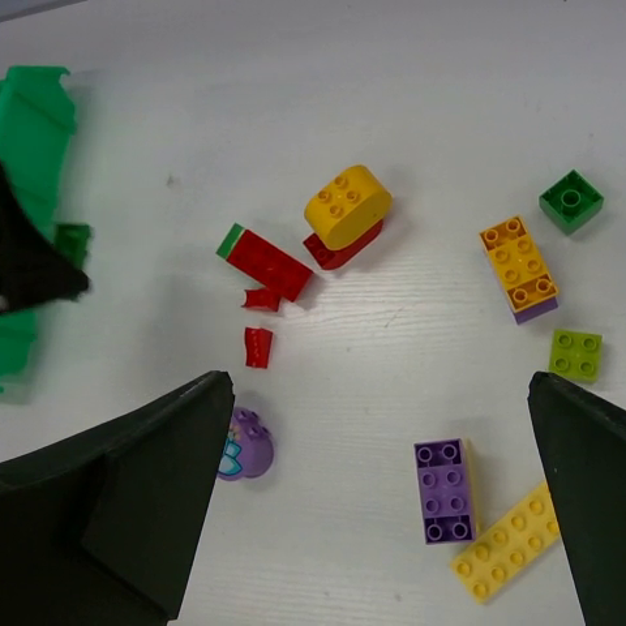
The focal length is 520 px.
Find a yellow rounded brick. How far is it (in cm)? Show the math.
Location: (346, 209)
Endpoints: (315, 234), (378, 181)
Span in pixels = sqrt((378 - 315)^2 + (234 - 181)^2) = 82 px
True span: about 6.1 cm
Distance from the camera = focal length * true span / span in pixels = 520 * 6.1 / 82 = 38.7 cm
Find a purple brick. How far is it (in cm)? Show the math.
Location: (444, 483)
Endpoints: (439, 441), (451, 540)
Span in pixels = sqrt((451 - 439)^2 + (540 - 441)^2) = 100 px
True span: about 6.1 cm
Distance from the camera = focal length * true span / span in pixels = 520 * 6.1 / 100 = 31.7 cm
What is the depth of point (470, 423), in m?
0.369
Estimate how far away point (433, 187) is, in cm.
42.0
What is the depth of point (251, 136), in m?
0.489
